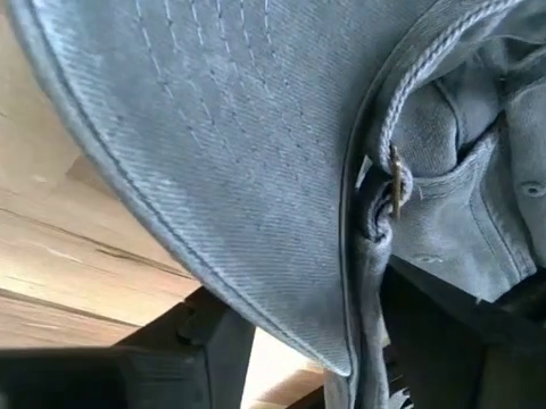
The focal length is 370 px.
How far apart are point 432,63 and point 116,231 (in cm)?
9.9

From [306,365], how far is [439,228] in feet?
0.402

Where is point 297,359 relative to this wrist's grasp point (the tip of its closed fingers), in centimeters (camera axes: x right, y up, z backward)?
(-0.2, -6.5, -8.9)

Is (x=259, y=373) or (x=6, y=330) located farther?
(x=259, y=373)

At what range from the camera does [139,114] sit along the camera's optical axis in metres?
0.062

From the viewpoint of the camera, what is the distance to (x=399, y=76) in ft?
0.246

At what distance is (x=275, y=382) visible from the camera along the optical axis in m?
0.212

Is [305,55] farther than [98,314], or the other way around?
[98,314]

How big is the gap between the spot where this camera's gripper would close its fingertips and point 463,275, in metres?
0.068

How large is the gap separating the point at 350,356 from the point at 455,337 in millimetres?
38

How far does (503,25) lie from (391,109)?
36 mm

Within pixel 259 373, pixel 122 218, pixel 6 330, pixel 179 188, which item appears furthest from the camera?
pixel 259 373

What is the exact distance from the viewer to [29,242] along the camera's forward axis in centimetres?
11.2

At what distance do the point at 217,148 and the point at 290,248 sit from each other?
0.028 m

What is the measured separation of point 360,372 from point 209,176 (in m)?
0.071

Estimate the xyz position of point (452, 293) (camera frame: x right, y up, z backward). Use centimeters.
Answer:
(3.8, -1.9, -7.7)

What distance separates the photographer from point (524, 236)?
137 mm

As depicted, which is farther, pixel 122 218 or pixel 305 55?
pixel 122 218

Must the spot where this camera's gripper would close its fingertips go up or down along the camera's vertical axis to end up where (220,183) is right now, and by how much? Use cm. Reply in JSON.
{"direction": "up", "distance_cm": 2.3}

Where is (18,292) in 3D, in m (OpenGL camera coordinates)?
(-0.084, -0.029, -0.125)

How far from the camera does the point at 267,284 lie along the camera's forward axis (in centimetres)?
8.2

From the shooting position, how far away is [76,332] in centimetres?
14.5

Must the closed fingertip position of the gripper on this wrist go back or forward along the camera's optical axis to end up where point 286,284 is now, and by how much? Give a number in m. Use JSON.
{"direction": "back", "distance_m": 0.024}

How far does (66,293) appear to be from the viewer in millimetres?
130

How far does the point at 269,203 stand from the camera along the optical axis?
78 mm

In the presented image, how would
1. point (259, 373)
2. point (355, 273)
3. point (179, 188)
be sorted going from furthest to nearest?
point (259, 373), point (355, 273), point (179, 188)

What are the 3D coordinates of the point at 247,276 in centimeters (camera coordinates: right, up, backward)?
(-0.5, -1.5, -7.8)
